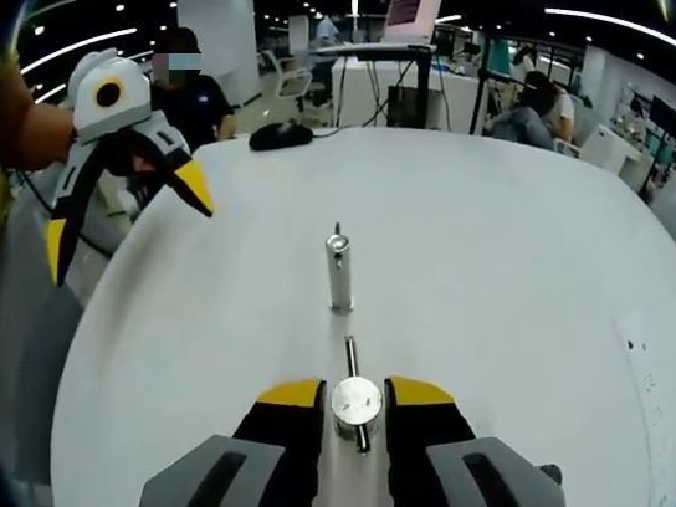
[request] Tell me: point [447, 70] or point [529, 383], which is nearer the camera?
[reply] point [529, 383]
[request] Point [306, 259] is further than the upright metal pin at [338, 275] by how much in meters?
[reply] about 0.070 m
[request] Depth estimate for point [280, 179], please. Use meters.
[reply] about 0.335 m
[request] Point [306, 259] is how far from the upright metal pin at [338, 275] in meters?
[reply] about 0.076 m
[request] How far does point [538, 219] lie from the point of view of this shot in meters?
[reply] about 0.266 m
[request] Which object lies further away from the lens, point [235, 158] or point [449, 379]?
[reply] point [235, 158]
